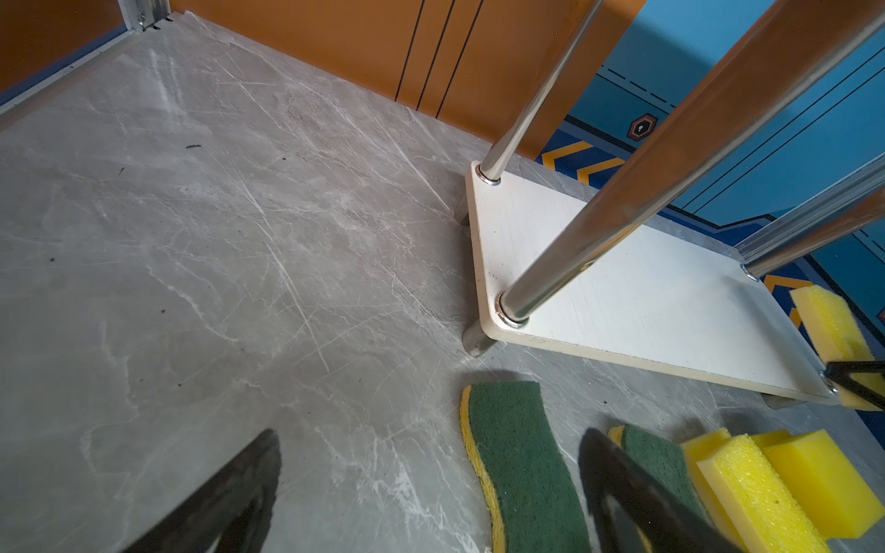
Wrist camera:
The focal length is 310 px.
nearest to gripper (the yellow sponge at <775, 528> | the thin metal rod at <735, 108>) = the thin metal rod
camera depth of the green sponge at <511, 446> = 22.7 cm
the green sponge at <511, 446> lateral offset = right by 6.0 cm
